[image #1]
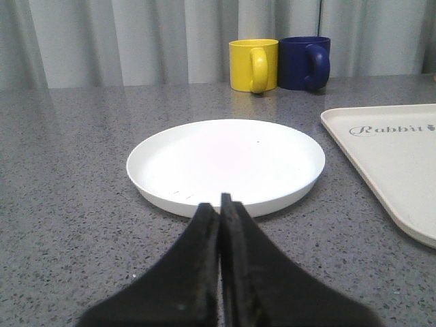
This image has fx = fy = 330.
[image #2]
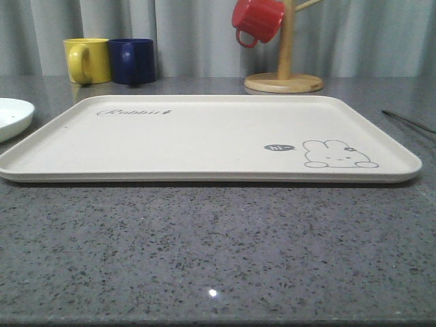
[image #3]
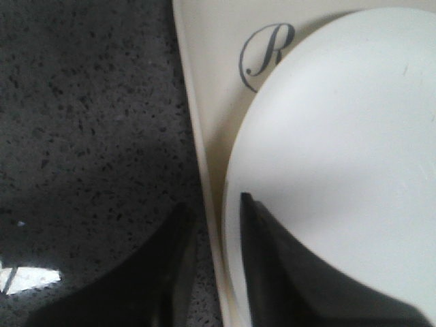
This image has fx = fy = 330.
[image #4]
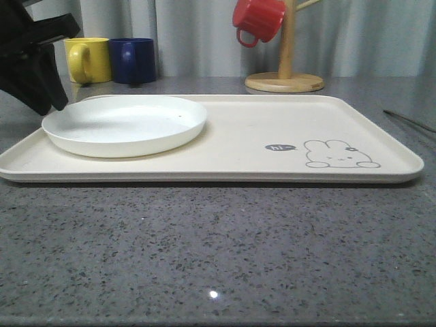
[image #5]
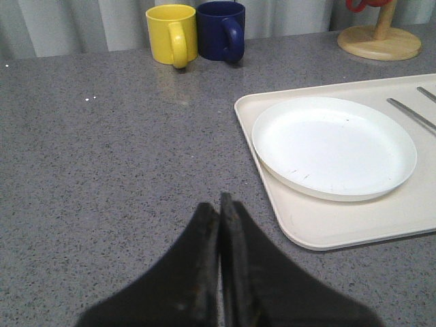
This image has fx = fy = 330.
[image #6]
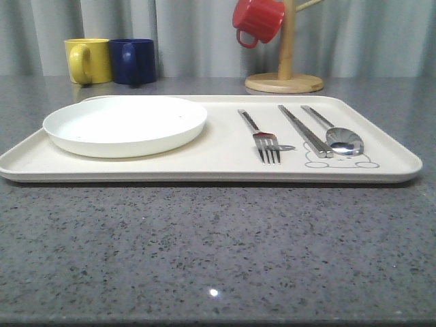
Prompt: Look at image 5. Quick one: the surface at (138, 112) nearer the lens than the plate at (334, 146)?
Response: No.

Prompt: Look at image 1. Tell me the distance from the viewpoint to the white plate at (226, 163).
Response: Roughly 34.4 centimetres.

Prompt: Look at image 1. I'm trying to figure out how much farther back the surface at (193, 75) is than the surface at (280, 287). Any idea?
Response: Roughly 61.2 centimetres.

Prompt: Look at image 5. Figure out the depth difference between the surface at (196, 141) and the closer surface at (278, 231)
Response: Roughly 11.2 centimetres.

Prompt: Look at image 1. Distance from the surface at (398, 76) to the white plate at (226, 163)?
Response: Roughly 48.2 centimetres.

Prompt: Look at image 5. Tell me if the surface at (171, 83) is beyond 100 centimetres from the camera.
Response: No.

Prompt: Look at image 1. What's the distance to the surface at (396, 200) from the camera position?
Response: Roughly 26.3 centimetres.

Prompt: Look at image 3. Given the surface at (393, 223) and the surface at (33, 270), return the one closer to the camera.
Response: The surface at (33, 270).

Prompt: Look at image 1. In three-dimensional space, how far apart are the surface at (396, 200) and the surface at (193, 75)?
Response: Roughly 49.6 centimetres.

